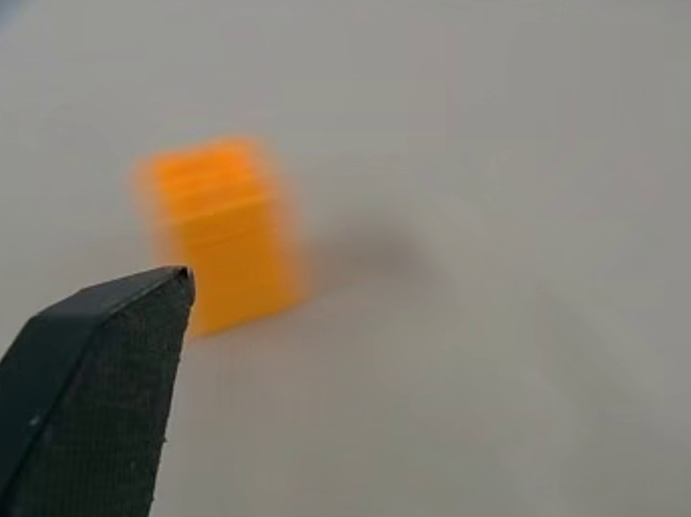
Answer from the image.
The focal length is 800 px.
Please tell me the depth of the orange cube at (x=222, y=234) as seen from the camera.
It's 19.0 centimetres away.
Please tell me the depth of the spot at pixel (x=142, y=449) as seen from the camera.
It's 8.5 centimetres away.
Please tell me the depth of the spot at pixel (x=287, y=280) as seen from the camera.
It's 20.4 centimetres away.
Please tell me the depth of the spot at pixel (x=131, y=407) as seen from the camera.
It's 8.1 centimetres away.
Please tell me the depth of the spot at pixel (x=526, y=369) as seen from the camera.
It's 18.0 centimetres away.
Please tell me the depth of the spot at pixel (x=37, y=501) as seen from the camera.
It's 6.3 centimetres away.
